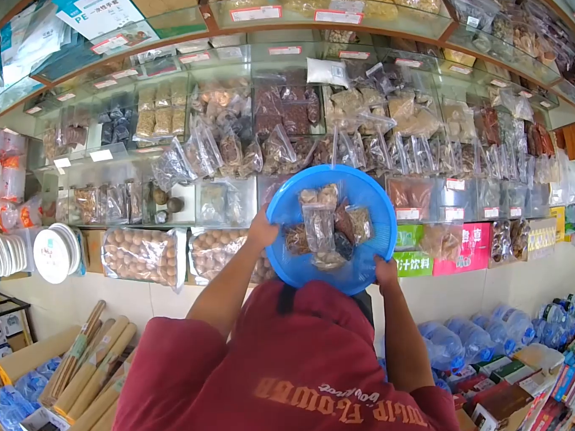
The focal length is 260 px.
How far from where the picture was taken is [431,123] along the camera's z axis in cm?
69.3

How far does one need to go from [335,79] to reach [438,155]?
377mm

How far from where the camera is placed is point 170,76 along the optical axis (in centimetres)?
70.2

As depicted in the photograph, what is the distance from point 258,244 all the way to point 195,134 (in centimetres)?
34.8

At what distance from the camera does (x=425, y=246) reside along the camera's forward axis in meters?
0.83

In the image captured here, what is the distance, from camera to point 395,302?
534 mm

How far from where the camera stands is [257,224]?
64.3cm

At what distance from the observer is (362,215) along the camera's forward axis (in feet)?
2.35

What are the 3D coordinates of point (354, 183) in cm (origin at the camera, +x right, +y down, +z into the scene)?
(19.3, -8.9, 72.1)

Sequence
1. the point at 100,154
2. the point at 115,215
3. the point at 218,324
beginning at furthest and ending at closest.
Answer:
the point at 115,215 → the point at 100,154 → the point at 218,324

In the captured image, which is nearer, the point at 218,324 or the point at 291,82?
the point at 218,324

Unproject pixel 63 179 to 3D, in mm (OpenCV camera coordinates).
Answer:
(-957, -156, 799)

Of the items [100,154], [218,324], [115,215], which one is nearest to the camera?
[218,324]

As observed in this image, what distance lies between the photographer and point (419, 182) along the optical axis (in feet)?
2.63

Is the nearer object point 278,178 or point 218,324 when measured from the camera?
point 218,324

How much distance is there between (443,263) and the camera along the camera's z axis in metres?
0.84

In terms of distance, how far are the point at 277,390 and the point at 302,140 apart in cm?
62.2

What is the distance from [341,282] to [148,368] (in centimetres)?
57.3

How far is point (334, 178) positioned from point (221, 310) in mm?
478

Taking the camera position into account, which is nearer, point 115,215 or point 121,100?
point 121,100

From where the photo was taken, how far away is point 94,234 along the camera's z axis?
2.893 feet

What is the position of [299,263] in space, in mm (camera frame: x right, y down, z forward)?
(36, 142, 756)

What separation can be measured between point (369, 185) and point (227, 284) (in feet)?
1.52
